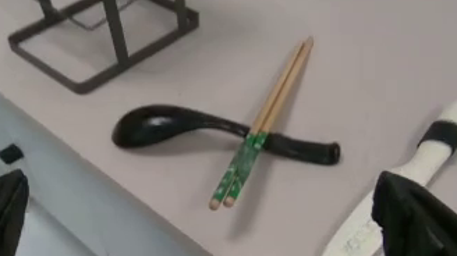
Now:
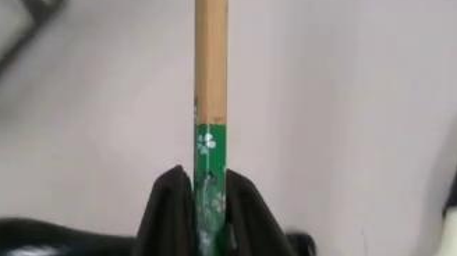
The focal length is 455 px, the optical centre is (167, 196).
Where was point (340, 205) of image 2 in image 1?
[351, 137]
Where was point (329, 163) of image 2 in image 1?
[348, 117]
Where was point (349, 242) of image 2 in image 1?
[353, 155]
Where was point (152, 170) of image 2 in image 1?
[236, 107]
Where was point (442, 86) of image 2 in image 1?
[432, 91]
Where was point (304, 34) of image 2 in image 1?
[345, 56]
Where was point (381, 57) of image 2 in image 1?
[393, 73]
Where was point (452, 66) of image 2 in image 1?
[441, 82]
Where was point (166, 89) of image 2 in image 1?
[252, 72]
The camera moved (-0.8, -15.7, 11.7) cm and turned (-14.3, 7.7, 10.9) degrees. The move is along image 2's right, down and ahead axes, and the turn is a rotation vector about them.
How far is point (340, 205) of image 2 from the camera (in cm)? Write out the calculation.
Match in image 1: (351, 137)
Lens distortion: small
Corrected for the turn = (351, 137) rotated by (14.3, -7.7, -10.9) degrees = (268, -9)
Disparity in y = -9 - 205 = -214 px
Pixels from centre = -9 - 196 = -205 px
Depth = (focal length * move down - pixels from centre * move ahead) / disparity = (455 * (-15.7) - (-205) * 11.7) / (-214) = (-7143.5 - (-2398.5)) / (-214) = -4745 / (-214) = 22.2 cm
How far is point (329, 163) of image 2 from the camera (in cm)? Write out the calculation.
Match in image 1: (348, 117)
Lens distortion: small
Corrected for the turn = (348, 117) rotated by (14.3, -7.7, -10.9) degrees = (263, -31)
Disparity in y = -31 - 163 = -194 px
Pixels from centre = -31 - 196 = -227 px
Depth = (focal length * move down - pixels from centre * move ahead) / disparity = (455 * (-15.7) - (-227) * 11.7) / (-194) = (-7143.5 - (-2655.9)) / (-194) = -4487.6 / (-194) = 23.1 cm
